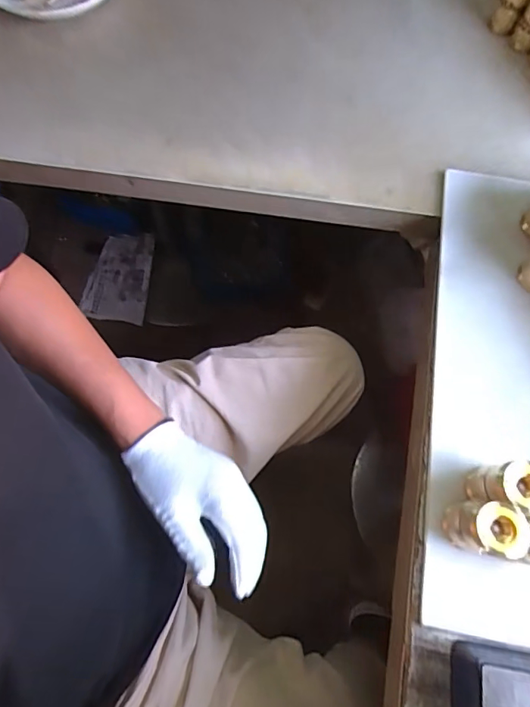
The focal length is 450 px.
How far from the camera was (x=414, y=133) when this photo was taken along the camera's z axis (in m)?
0.606

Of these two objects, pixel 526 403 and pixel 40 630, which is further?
pixel 526 403

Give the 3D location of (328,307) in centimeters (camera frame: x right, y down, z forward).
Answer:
(17.9, -13.2, 128.8)

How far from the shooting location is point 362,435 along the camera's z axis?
4.028 feet

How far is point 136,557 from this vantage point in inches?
16.04

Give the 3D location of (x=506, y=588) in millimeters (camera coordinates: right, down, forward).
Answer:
(215, 208, 421)

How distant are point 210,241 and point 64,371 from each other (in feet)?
3.095

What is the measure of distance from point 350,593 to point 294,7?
3.701 ft

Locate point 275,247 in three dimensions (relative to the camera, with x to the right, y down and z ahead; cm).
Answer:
(2.9, -30.2, 127.4)

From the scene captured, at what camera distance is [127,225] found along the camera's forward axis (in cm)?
126.7

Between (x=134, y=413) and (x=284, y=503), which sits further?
(x=284, y=503)

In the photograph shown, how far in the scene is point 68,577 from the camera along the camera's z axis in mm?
329

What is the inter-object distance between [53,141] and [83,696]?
593 mm

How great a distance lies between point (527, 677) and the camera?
36.4cm

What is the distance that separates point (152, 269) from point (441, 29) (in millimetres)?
889

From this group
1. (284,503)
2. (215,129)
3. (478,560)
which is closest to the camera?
(478,560)

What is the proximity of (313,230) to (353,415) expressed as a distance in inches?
20.31

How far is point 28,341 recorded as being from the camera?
39.9 cm

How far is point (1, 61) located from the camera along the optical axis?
0.589m

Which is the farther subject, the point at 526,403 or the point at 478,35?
the point at 478,35

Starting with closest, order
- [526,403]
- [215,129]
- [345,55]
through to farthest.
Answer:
1. [526,403]
2. [215,129]
3. [345,55]

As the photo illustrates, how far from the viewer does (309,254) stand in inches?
49.98

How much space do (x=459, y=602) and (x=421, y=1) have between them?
0.790m
